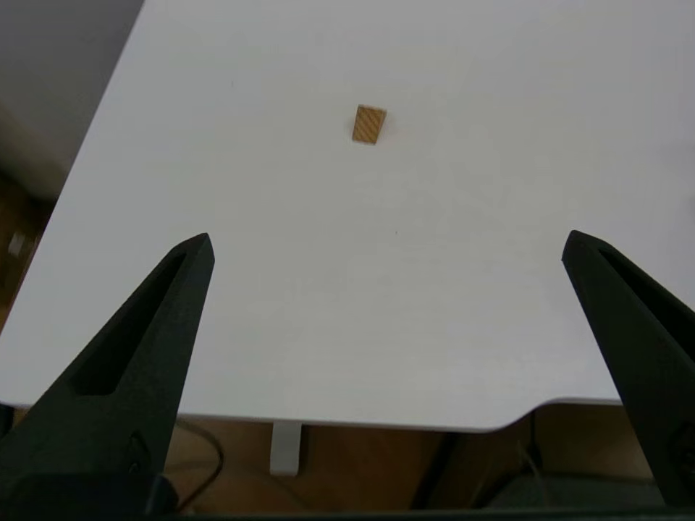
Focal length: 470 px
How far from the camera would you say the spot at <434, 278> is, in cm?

Around 39.1 centimeters.

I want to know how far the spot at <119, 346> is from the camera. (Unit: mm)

Its depth is about 87 millimeters.

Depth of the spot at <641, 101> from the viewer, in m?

Close to 0.478 meters.

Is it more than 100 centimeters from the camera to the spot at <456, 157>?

No

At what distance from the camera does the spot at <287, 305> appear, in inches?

About 15.2 inches from the camera.

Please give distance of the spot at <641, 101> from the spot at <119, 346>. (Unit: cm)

Around 55.6 centimeters, point to point.

